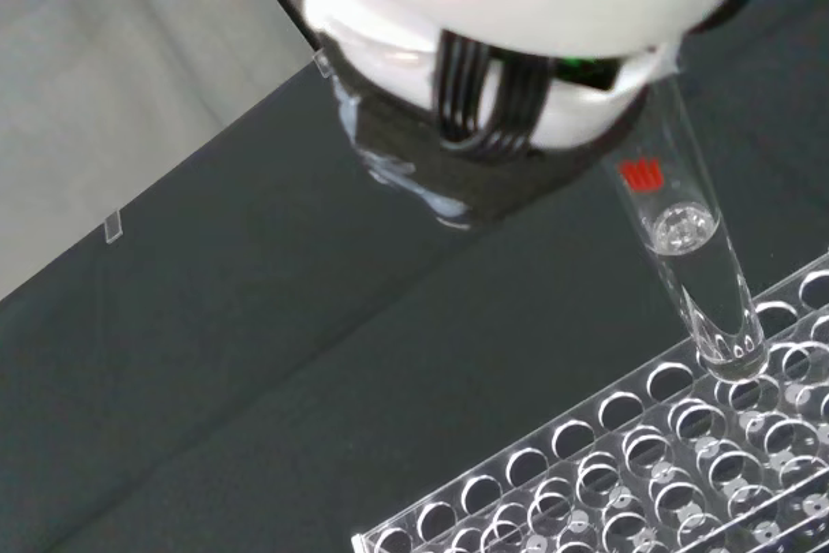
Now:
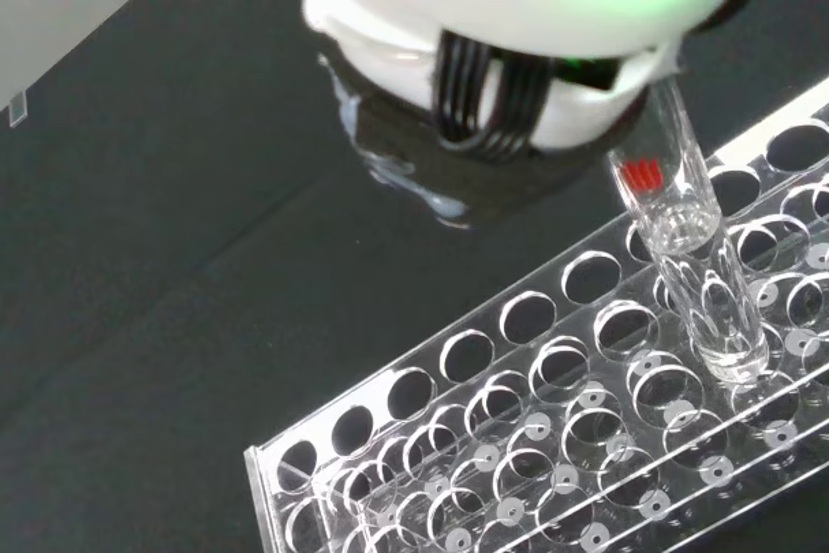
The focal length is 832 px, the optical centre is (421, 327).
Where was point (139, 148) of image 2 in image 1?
[229, 271]
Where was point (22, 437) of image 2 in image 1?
[133, 520]
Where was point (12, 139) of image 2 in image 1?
[109, 257]
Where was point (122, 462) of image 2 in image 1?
[224, 543]
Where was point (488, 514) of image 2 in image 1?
out of view
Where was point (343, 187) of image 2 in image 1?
[409, 314]
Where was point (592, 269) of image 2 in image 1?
[621, 403]
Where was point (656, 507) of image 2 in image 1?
out of view
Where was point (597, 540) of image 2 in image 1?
out of view
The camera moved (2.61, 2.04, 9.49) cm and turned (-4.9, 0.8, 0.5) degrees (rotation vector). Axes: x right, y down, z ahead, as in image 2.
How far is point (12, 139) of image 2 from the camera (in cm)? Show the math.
Same point in image 1: (109, 257)
Lens distortion: small
Without the rotation = (109, 257) rotated by (4.9, -0.8, -0.5) degrees = (91, 187)
Shift in x = 91 - 12 = 79 px
Pixels from centre = 91 - 421 = -330 px
Depth = (focal length * move right - pixels from centre * move ahead) / shift = (832 * 2.61 - (-330) * 9.49) / 79 = (2171.52 - (-3131.7)) / 79 = 5303.22 / 79 = 67.1 cm
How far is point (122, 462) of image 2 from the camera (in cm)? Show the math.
Same point in image 1: (224, 543)
Lens distortion: small
Without the rotation = (224, 543) rotated by (4.9, -0.8, -0.5) degrees = (217, 471)
Shift in x = 217 - 122 = 95 px
Pixels from centre = 217 - 421 = -204 px
Depth = (focal length * move right - pixels from centre * move ahead) / shift = (832 * 2.61 - (-204) * 9.49) / 95 = (2171.52 - (-1935.96)) / 95 = 4107.48 / 95 = 43.2 cm
